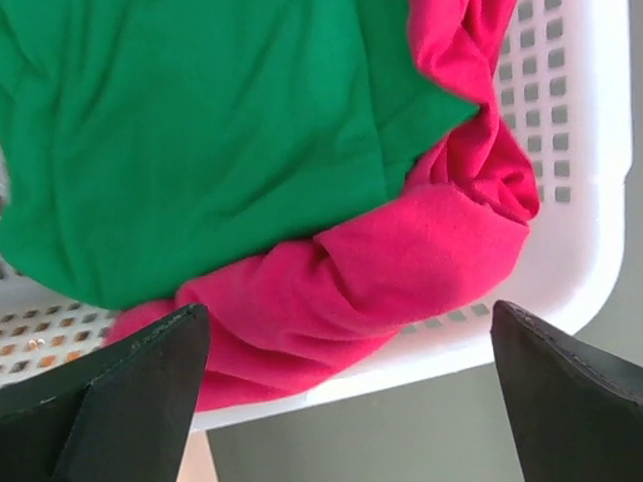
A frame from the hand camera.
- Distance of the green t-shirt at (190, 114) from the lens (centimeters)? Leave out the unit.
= 21.9
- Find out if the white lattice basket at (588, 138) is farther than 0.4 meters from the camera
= No.
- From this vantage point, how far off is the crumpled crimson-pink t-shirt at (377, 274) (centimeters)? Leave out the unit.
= 18.0
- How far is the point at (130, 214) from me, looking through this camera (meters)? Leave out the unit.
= 0.221
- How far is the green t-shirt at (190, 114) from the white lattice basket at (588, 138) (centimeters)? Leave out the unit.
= 16.3
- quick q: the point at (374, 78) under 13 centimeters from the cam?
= No.
